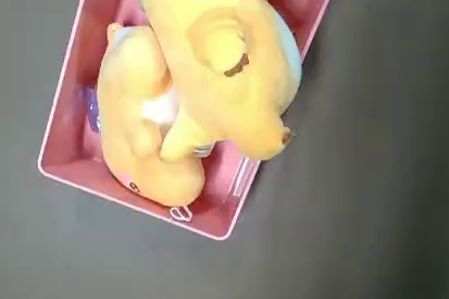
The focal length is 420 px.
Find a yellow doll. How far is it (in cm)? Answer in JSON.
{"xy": [134, 85], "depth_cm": 42.4}
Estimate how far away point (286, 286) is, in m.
0.617
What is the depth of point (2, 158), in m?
0.591
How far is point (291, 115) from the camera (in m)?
0.549
